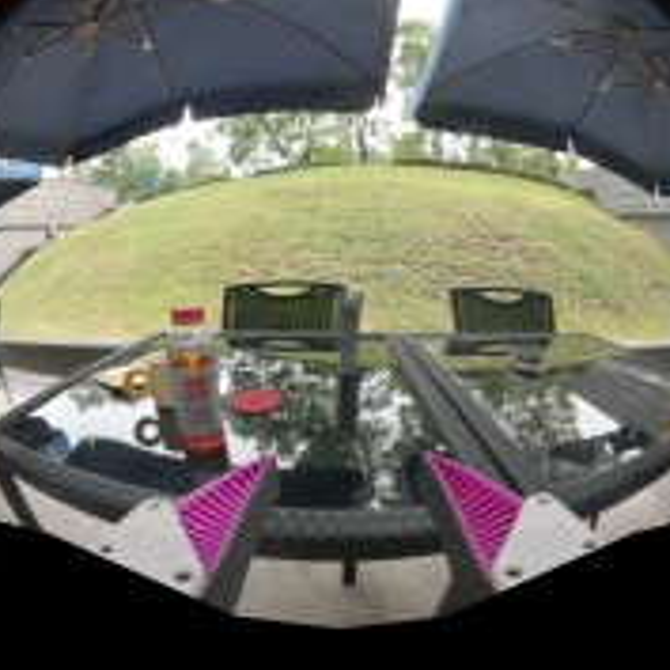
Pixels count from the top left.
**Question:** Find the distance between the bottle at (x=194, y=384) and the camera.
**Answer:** The bottle at (x=194, y=384) sits about 355 millimetres away.

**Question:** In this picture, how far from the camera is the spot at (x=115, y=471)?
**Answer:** It's 309 millimetres away.

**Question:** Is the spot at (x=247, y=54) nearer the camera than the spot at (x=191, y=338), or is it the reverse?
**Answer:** The spot at (x=191, y=338).

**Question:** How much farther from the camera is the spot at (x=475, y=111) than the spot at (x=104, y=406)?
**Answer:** Just about 1191 millimetres.

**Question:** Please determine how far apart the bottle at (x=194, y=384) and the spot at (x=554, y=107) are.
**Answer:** That's roughly 2467 millimetres.

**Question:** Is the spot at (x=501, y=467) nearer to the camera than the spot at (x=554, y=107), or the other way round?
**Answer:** The spot at (x=501, y=467).

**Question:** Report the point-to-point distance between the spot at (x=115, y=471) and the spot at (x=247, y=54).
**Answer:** Roughly 2024 millimetres in a straight line.

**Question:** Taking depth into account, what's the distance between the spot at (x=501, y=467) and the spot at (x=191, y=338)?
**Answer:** Straight line: 392 millimetres.

